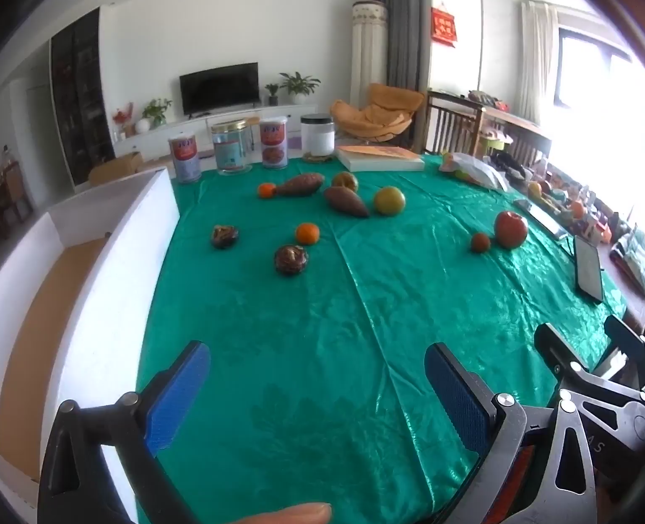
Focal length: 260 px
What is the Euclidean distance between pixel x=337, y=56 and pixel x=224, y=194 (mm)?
Around 2875 millimeters.
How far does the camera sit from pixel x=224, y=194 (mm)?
Maybe 486 millimeters.
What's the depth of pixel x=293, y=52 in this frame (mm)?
The depth is 2150 millimeters.
